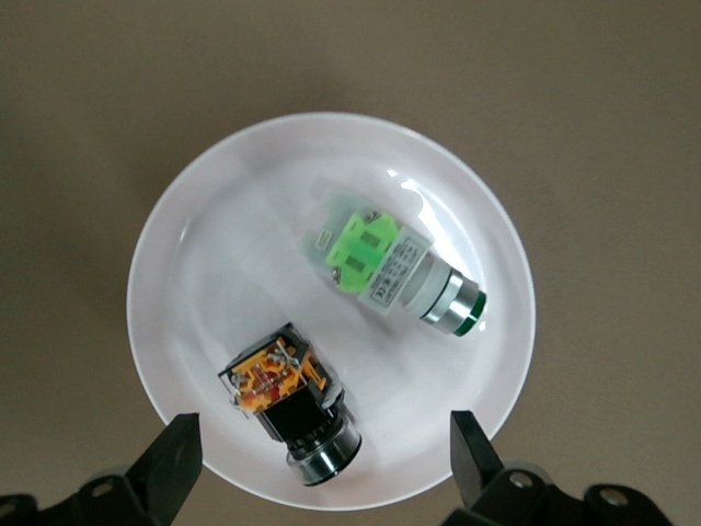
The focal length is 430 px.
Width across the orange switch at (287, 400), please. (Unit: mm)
40 mm.
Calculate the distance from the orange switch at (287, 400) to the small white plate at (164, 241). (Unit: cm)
9.1 cm.
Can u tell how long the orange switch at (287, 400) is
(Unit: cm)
6.8 cm.
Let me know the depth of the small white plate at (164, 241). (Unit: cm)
19.4 cm.
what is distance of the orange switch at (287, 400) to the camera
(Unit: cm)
18.4 cm.
